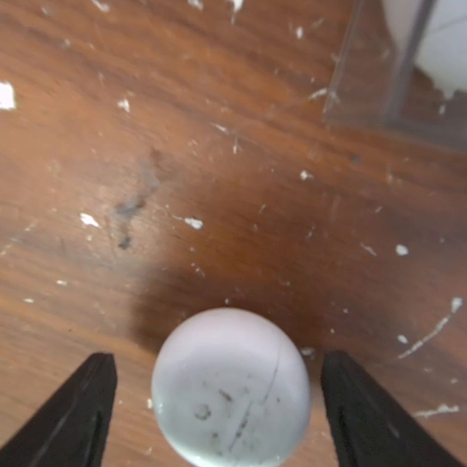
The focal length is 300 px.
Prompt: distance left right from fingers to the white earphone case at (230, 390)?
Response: 6 millimeters to the right

